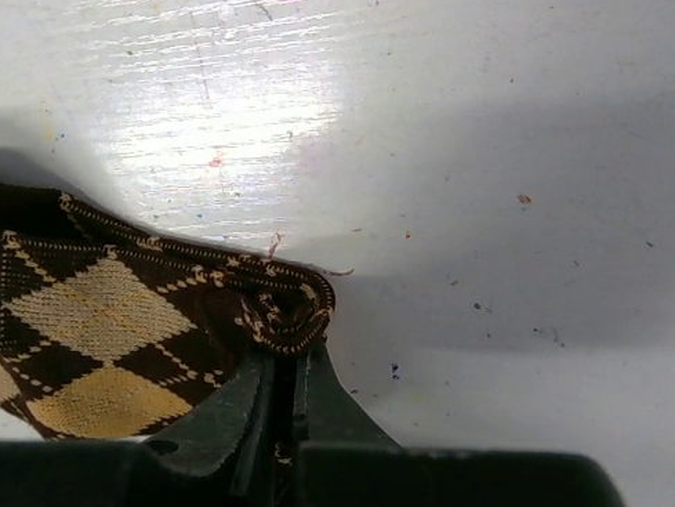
Input: Estimate the true distance between the surface at column 86, row 187 and the surface at column 189, row 217. [centimetres]
Output: 3.0cm
Input: Is the surface at column 341, row 330 nearer to the camera than the surface at column 616, row 21, or the other way round?
Output: the surface at column 616, row 21
Input: depth of the surface at column 159, row 290
[centimetres]
Output: 14.9cm
